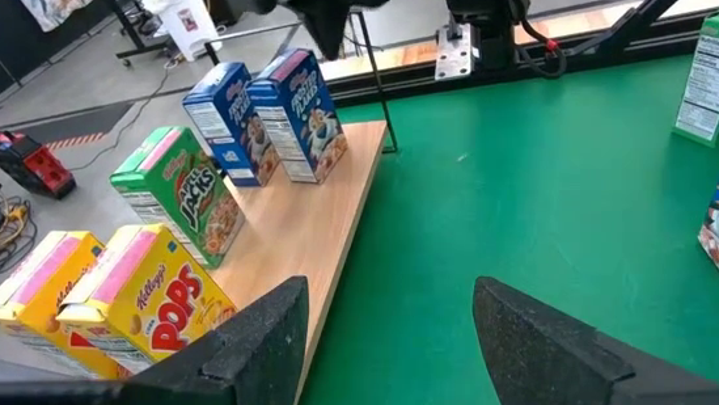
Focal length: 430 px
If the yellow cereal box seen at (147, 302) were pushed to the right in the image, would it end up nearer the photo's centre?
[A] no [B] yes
B
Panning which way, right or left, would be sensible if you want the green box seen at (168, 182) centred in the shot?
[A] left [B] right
A
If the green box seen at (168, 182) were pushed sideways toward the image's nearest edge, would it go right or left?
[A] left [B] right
A
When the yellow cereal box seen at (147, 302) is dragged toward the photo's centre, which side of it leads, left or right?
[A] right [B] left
A
